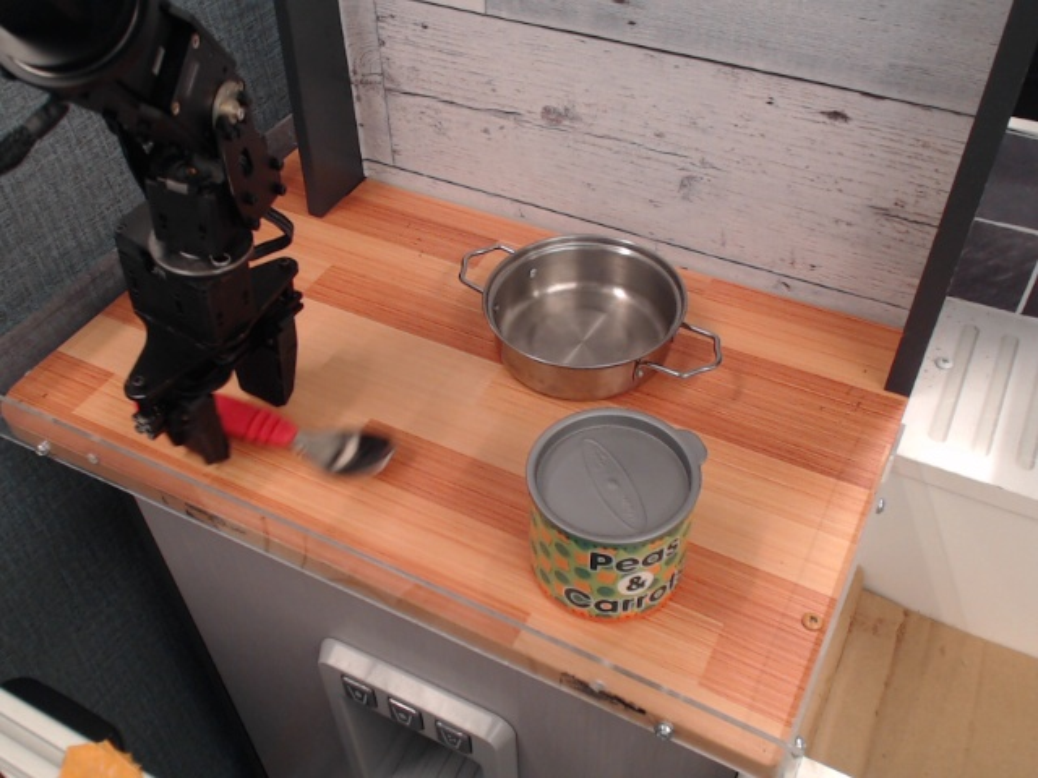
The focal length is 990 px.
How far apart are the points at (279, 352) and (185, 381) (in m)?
0.053
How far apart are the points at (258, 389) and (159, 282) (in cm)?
9.5
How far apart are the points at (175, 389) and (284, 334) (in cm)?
6.1
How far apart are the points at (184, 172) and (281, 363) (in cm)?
11.9
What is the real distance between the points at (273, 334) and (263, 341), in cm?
1.0
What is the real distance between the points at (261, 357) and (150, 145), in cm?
12.2
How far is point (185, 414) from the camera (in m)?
0.416
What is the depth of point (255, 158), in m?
0.373
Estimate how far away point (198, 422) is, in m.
0.420
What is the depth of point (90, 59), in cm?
26.6
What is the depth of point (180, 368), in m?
0.405
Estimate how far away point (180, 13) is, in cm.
30.9
